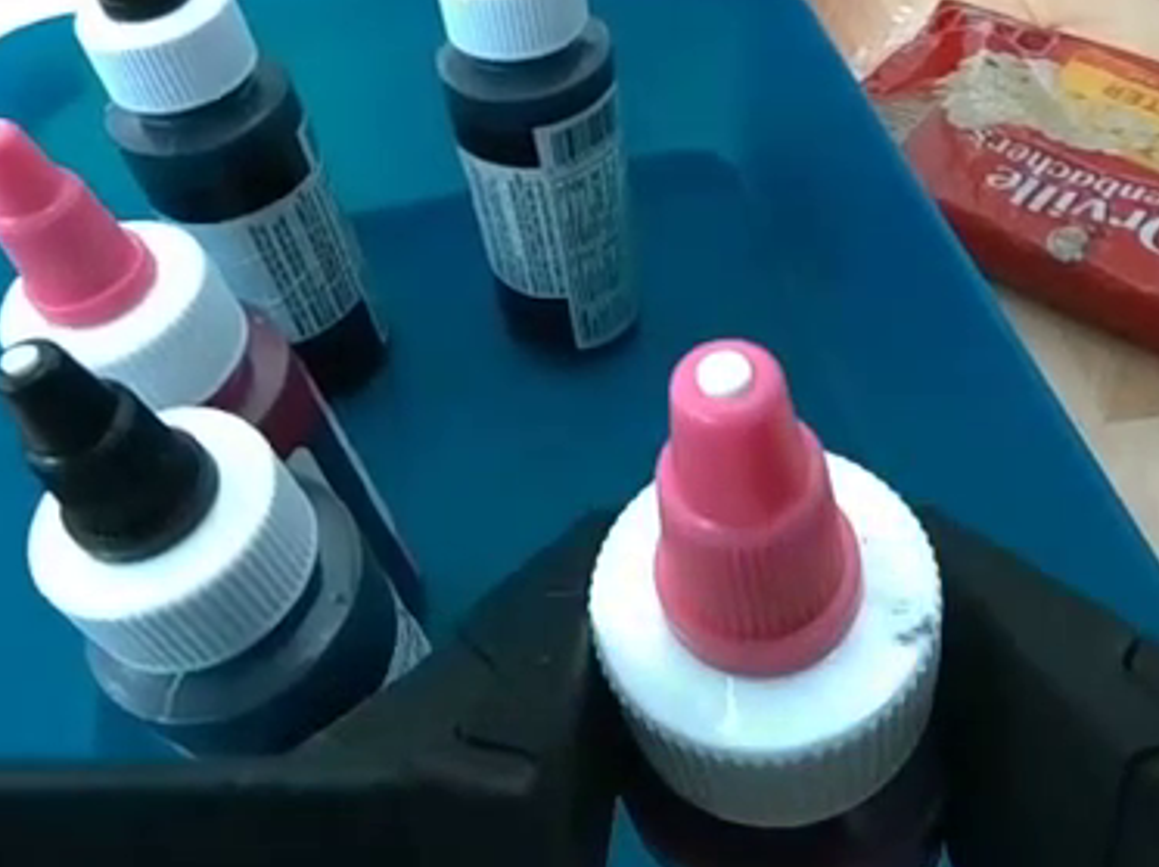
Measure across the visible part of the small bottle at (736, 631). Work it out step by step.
Real size ≈ 2.7 cm
Endpoints: (595, 634), (940, 628)
Apparent size = √((940 - 595)² + (634 - 628)²) = 345 px
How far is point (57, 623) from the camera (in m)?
0.193
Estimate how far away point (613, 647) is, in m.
0.079
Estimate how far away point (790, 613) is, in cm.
7.2
